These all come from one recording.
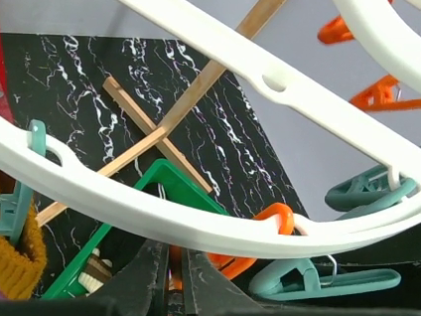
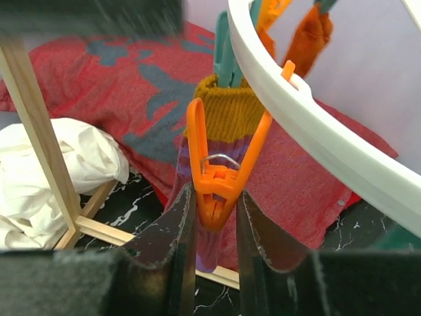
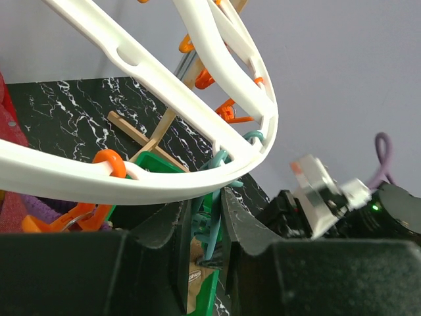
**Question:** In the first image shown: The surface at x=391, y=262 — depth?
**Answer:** ~16.8 cm

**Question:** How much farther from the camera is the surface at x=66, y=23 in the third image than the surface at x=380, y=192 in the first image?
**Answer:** 37.8 cm

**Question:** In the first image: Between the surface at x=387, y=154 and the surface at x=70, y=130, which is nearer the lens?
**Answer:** the surface at x=387, y=154

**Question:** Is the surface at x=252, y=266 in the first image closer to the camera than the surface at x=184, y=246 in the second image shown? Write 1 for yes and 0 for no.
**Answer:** 0

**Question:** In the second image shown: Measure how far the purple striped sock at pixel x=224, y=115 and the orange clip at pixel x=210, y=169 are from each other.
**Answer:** ~7.7 cm

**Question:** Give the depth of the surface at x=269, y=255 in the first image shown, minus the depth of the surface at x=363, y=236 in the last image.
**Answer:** -14.3 cm

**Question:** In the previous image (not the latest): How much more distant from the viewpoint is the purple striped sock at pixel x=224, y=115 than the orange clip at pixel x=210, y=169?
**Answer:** ~6.9 cm

